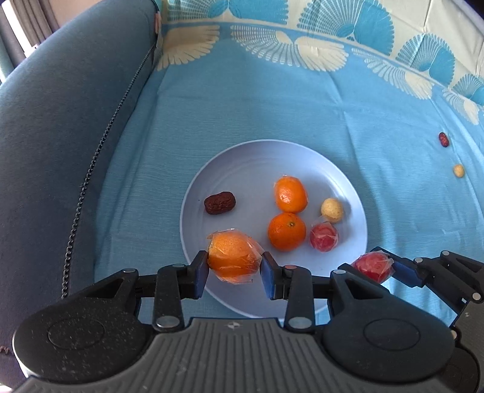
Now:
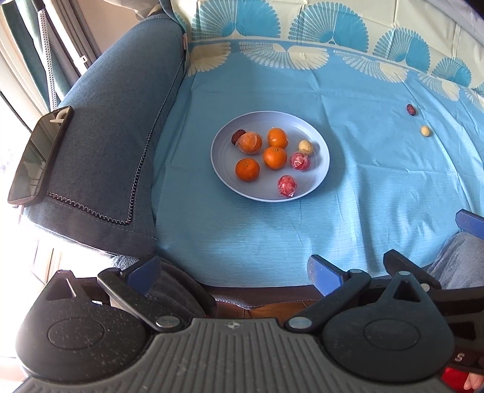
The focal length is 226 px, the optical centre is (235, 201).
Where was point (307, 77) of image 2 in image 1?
[324, 82]
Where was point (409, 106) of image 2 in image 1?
[442, 134]
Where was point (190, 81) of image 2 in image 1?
[159, 78]
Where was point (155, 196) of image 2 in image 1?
hidden
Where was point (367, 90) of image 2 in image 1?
[397, 108]
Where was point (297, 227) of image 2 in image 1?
hidden
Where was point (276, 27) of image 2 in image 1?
[283, 10]
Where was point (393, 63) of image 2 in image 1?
[416, 73]
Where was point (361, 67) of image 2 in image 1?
[385, 74]
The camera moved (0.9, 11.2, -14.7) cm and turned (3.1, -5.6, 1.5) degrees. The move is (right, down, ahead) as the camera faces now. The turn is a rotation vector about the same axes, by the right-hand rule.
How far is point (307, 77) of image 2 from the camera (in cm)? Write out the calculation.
In image 1: (324, 82)
Lens distortion: too large to triangulate
Depth by eye ≈ 49.4 cm
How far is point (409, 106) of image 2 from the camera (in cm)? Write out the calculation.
In image 1: (442, 134)
Lens distortion: too large to triangulate
Depth by eye ≈ 41.5 cm
